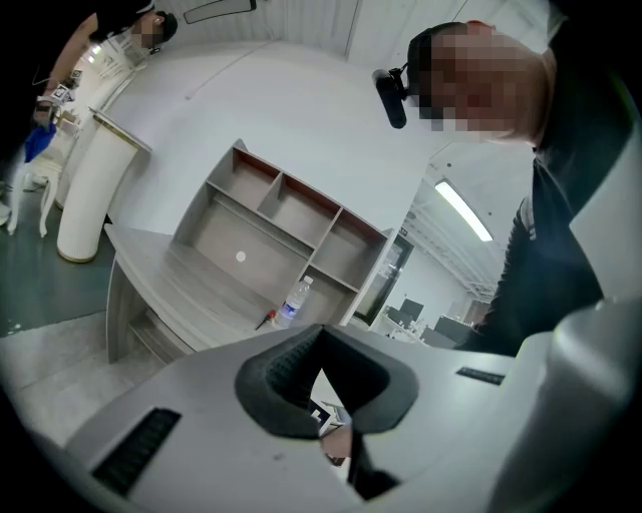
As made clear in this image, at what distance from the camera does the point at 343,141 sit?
29.48 inches

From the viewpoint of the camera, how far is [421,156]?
2.625 ft

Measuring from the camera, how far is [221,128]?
679 millimetres

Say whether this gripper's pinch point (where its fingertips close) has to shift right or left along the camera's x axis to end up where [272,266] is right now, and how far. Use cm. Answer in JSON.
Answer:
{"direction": "left", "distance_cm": 24.1}

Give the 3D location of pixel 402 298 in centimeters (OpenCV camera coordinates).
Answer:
(202.9, 110.7, 343.9)

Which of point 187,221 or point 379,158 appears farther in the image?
point 379,158

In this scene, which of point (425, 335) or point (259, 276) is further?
point (425, 335)

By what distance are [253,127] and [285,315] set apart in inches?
40.30

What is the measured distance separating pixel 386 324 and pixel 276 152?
12.464ft

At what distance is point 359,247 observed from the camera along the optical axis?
73.7cm

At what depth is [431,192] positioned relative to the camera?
1946mm

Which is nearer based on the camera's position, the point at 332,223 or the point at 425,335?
the point at 332,223

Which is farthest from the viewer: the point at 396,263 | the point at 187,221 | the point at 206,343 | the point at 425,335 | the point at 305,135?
the point at 396,263

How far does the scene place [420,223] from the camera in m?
2.829

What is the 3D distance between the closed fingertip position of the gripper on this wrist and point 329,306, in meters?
0.646

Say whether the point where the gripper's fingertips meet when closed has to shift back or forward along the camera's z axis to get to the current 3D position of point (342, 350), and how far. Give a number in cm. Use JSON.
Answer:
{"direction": "back", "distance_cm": 2.7}

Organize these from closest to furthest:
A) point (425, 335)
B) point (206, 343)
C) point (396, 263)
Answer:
point (206, 343) → point (425, 335) → point (396, 263)

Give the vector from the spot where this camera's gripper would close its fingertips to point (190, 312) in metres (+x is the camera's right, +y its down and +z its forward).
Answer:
(-0.346, 0.097, 0.194)

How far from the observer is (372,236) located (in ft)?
2.296

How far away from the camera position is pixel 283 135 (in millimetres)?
717

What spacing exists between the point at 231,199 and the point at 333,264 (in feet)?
1.939

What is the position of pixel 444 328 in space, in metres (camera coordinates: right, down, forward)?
(1.869, 1.129, 1.783)

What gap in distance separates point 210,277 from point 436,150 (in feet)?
8.070

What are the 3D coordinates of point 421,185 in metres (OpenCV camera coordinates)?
(1.536, -1.045, 1.959)

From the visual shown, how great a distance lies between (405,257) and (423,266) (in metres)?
0.621

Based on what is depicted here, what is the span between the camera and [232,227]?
682mm

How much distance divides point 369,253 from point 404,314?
107.89 inches
